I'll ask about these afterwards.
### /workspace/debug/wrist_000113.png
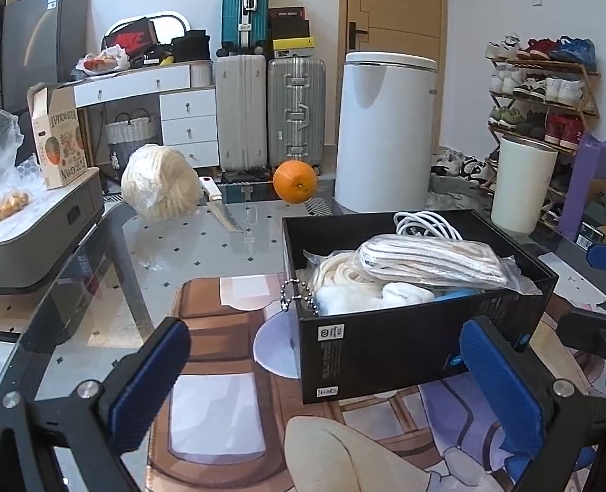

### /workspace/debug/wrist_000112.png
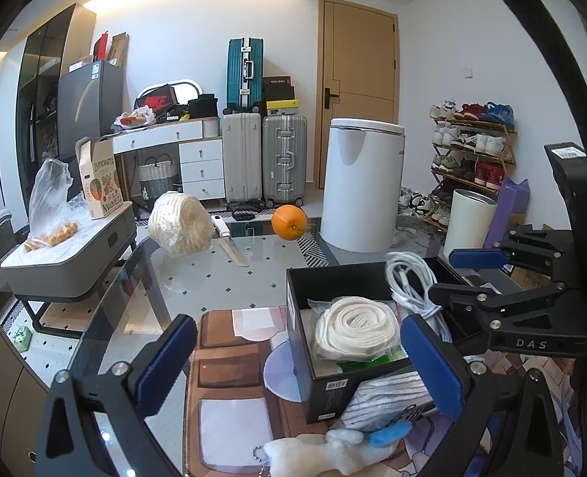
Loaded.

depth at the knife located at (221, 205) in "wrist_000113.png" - 467 millimetres
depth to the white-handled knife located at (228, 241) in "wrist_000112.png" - 435 millimetres
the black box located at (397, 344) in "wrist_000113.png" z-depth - 167 millimetres
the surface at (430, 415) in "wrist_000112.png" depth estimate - 139 millimetres
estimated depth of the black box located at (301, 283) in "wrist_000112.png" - 219 millimetres
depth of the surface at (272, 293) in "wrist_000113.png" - 285 millimetres
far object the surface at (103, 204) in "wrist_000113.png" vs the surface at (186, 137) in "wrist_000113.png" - The surface at (186, 137) in "wrist_000113.png"
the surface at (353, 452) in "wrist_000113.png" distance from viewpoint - 153 millimetres
